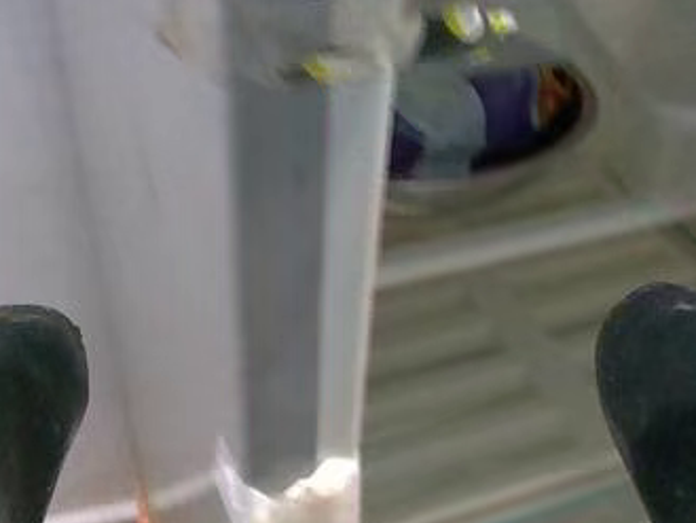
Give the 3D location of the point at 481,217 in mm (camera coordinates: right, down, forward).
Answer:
(49, -16, 325)

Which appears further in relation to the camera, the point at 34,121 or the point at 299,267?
the point at 34,121

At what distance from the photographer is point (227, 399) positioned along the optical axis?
0.666 feet

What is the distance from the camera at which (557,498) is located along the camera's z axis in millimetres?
441

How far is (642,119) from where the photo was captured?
1.173ft

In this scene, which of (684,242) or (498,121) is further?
(684,242)

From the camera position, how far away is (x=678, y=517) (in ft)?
0.27

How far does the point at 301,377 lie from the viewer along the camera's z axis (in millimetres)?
197

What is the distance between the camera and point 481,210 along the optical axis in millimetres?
326

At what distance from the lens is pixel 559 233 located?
0.33 meters

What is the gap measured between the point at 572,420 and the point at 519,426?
3.0 cm

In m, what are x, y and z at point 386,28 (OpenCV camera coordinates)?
(0.006, -0.040, 0.150)

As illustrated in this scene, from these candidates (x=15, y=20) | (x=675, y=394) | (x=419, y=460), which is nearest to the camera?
(x=675, y=394)

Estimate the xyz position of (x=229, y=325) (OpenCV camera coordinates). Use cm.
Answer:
(-2.6, 1.4, 18.3)

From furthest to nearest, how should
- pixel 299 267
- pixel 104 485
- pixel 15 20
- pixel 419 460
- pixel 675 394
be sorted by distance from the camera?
1. pixel 104 485
2. pixel 15 20
3. pixel 419 460
4. pixel 299 267
5. pixel 675 394

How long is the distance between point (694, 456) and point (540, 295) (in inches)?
18.19

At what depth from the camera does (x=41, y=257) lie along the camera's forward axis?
647mm

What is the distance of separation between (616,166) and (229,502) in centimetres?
21.0

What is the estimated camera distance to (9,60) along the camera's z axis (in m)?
0.55

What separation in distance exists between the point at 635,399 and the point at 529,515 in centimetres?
37.2

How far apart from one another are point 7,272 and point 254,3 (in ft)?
1.85

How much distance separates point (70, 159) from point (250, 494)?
0.45m
